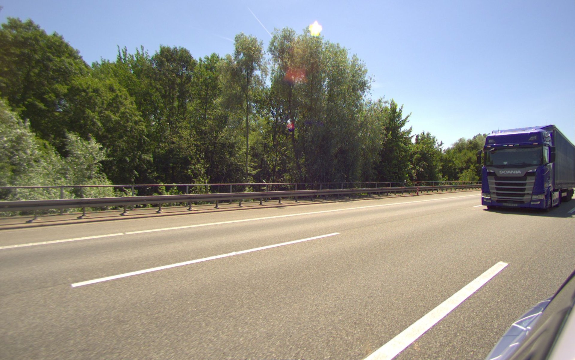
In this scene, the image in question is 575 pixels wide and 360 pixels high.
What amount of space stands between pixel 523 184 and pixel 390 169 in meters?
17.4

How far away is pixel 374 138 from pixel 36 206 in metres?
27.8

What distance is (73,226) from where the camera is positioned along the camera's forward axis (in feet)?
30.3

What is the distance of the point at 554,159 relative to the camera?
12888mm

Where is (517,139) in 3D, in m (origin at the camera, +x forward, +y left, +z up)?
(13.67, -10.76, 1.66)

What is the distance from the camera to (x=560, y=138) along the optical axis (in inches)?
591

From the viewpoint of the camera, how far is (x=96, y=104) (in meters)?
28.6

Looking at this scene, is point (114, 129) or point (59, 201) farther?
point (114, 129)

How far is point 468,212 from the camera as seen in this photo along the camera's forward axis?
1268 cm

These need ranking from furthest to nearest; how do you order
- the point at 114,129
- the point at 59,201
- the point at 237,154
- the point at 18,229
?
the point at 237,154 > the point at 114,129 > the point at 59,201 > the point at 18,229

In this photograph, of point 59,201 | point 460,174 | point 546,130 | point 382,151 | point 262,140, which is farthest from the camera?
point 460,174

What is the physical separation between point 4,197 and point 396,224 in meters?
13.8

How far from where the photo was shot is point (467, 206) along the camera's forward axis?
590 inches

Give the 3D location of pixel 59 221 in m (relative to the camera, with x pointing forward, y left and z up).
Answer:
(9.53, 7.19, -1.40)

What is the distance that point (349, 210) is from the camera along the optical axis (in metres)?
13.4

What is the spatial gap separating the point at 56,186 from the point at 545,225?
53.9 feet

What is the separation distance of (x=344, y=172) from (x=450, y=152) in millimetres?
46396

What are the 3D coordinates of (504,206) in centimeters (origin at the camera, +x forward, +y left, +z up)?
(1502, -1116, -146)

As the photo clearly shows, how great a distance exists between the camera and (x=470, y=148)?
6407cm

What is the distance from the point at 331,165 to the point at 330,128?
9.48ft

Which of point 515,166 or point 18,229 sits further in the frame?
point 515,166

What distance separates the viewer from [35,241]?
6909 mm

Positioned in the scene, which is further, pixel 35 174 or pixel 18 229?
pixel 35 174
